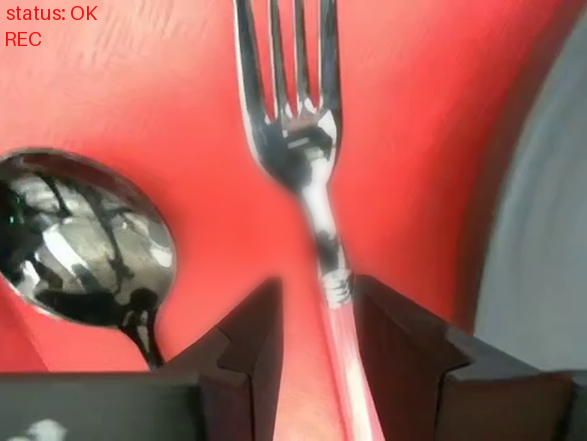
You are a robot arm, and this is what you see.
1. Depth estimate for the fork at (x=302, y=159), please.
10.9 centimetres
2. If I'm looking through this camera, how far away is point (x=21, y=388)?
3.4 centimetres
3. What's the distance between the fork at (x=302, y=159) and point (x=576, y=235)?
10.3 centimetres
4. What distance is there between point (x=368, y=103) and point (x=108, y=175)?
7.2 centimetres
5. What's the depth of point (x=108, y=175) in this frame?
8.4 centimetres
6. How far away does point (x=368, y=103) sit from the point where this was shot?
11.4 centimetres
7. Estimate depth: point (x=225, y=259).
11.4 centimetres
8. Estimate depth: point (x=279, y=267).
12.0 centimetres
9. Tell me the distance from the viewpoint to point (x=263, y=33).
10.0 centimetres
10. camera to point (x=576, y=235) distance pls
13.9 centimetres
